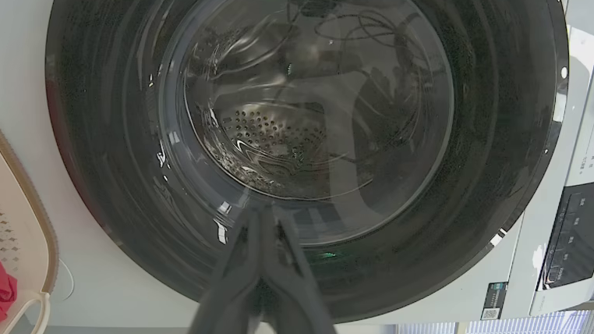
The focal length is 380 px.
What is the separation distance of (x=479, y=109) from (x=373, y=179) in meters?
0.12

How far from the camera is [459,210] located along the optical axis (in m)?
0.37

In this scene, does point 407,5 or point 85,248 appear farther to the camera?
point 85,248

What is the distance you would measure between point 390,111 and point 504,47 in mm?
111

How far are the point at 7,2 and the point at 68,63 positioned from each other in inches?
3.37

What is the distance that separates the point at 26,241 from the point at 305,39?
1.238ft

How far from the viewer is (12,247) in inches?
15.88

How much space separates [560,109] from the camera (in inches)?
12.29

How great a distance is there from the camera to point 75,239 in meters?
0.43

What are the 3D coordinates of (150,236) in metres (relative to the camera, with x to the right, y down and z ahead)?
(-0.145, 0.069, 0.374)

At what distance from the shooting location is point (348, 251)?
1.338 feet

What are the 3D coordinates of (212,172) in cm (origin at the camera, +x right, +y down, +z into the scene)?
(-9.3, 0.6, 41.5)

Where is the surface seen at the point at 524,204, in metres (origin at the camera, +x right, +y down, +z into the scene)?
(0.203, 0.034, 0.354)

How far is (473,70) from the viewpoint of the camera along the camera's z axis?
12.61 inches

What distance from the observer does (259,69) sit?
0.37 m

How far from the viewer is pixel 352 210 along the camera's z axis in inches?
16.29

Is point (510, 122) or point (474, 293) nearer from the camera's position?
point (510, 122)

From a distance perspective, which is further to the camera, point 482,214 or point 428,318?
point 428,318

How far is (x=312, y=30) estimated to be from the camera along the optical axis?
347 mm

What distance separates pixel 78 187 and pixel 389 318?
1.246 feet

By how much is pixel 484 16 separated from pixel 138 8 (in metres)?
0.27
